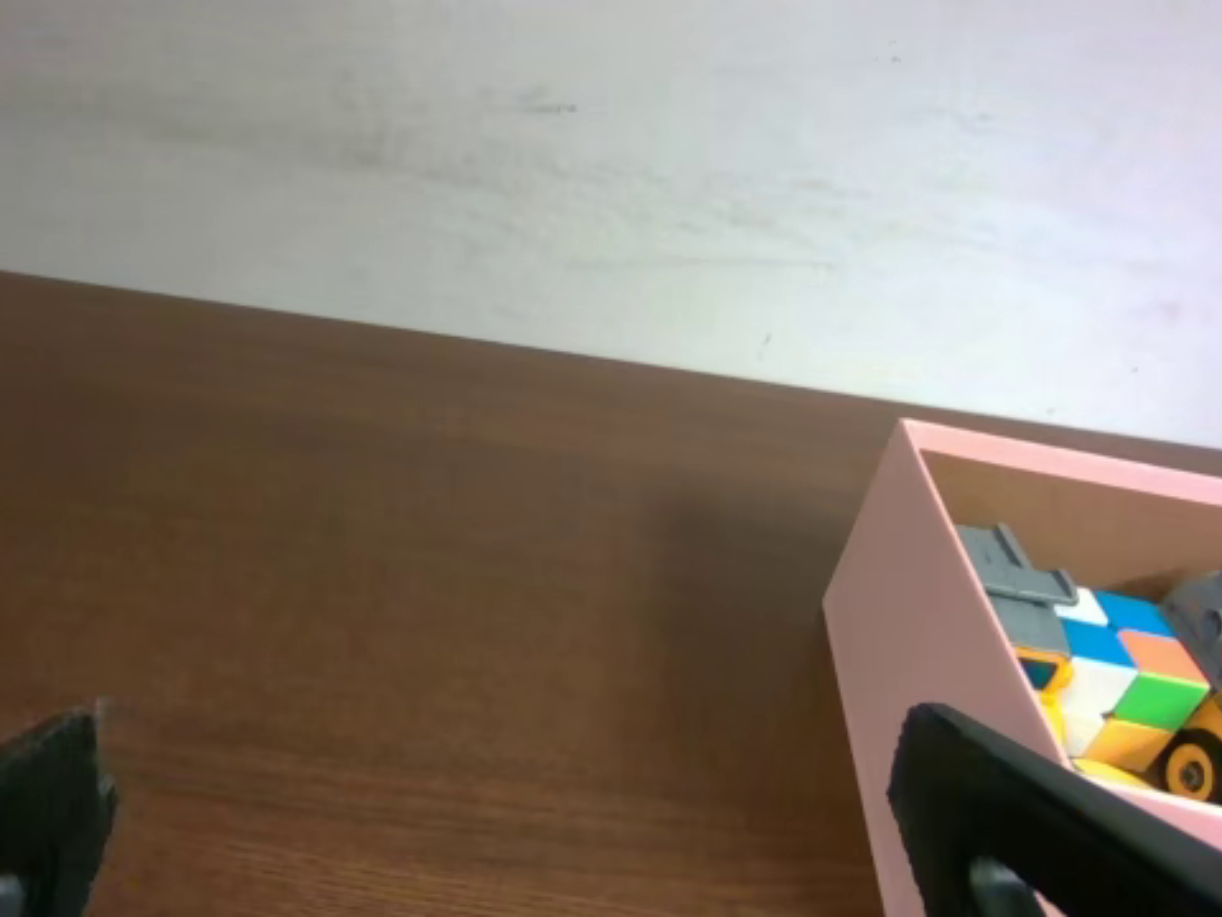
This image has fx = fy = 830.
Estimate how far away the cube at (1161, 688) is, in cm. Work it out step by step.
Real size: about 3.4 cm
Edge pixels: (1159, 726), (1165, 637)
Apparent size = sqrt((1165 - 1159)^2 + (726 - 637)^2) = 89 px
Distance from the camera = focal length * real size / apparent size = 830 * 3.4 / 89 = 31.7 cm
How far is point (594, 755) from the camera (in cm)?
30.6
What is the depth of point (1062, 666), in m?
0.29
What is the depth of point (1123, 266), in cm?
55.8
